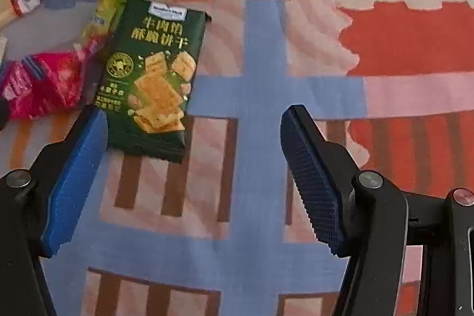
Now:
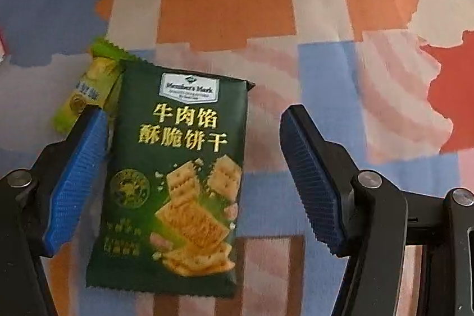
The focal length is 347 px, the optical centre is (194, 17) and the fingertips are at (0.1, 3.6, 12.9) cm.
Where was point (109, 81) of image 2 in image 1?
[113, 12]
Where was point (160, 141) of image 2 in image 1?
[144, 38]
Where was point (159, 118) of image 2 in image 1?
[146, 25]
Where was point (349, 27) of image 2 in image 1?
out of view
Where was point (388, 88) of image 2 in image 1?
[306, 30]
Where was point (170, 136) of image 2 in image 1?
[151, 36]
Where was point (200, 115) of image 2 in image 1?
[172, 26]
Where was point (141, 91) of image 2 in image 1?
[135, 12]
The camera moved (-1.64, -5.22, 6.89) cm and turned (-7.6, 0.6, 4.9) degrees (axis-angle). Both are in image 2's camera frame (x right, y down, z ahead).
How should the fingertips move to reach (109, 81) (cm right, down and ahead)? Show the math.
Same point in image 1: (113, 12)
Lens distortion: small
Corrected for the turn = (113, 12) rotated by (7.6, -0.6, -4.9) degrees = (106, -27)
Shift in y = -27 - 81 = -108 px
Pixels from centre = -27 - 17 = -44 px
Depth = (focal length * move down - pixels from centre * move ahead) / shift = (347 * (-5.22) - (-44) * 6.89) / (-108) = (-1811.34 - (-303.16)) / (-108) = -1508.18 / (-108) = 14.0 cm
Right of the camera = (x - centre x) * depth / focal length = (109 - 194) * 14.0 / 347 = -3.4 cm
Down from the camera = (y - centre y) * depth / focal length = (81 - 17) * 14.0 / 347 = 2.6 cm
From the fingertips = (right, down, depth) - fingertips = (-3.4, 2.6, 14.0) - (0.1, 3.6, 12.9) = (-3.5, -1.0, 1.1) cm
Would the fingertips close on that exact spot? maybe
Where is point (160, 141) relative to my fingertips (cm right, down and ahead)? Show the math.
Same point in image 1: (144, 38)
Lens distortion: small
Corrected for the turn = (144, 38) rotated by (7.6, -0.6, -4.9) degrees = (140, -4)
Shift in y = -4 - 141 = -145 px
Pixels from centre = -4 - 17 = -21 px
Depth = (focal length * move down - pixels from centre * move ahead) / shift = (347 * (-5.22) - (-21) * 6.89) / (-145) = (-1811.34 - (-144.69)) / (-145) = -1666.65 / (-145) = 11.5 cm
Right of the camera ≈ -1.2 cm
Down from the camera ≈ 4.3 cm
From the fingertips = (right, down, depth) - fingertips = (-1.2, 4.3, 11.5) - (0.1, 3.6, 12.9) = (-1.3, 0.7, -1.4) cm
Would the fingertips close on that exact spot? yes
